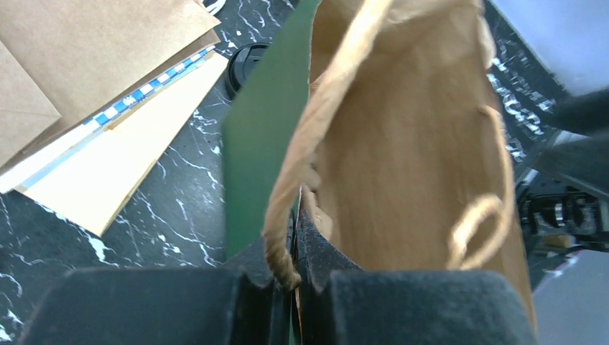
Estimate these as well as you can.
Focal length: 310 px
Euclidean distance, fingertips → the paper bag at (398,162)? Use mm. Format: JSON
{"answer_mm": 121}
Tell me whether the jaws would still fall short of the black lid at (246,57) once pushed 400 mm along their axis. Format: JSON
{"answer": false}
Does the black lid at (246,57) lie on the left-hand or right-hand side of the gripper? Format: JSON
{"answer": "left"}
